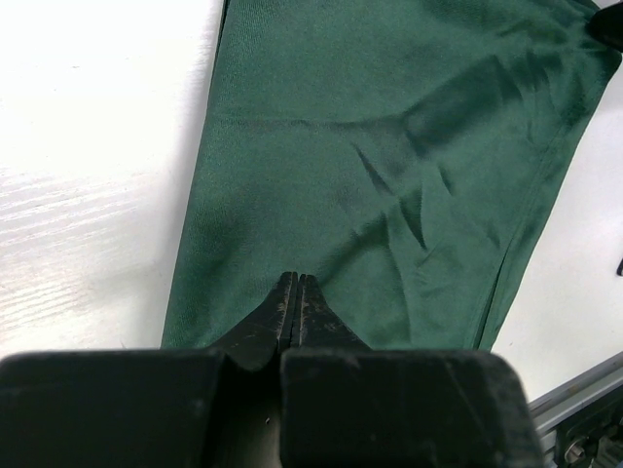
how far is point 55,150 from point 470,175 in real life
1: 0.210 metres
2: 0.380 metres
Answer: 1
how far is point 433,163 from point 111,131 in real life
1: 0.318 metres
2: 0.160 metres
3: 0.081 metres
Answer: 2
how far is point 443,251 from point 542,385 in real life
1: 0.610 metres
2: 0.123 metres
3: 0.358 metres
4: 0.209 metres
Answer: 4
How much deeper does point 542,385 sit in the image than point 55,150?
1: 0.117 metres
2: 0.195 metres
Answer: 2
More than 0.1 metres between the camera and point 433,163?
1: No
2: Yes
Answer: 2
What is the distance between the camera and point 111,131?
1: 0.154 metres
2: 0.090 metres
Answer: 1
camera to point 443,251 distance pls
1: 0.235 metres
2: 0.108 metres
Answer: 1
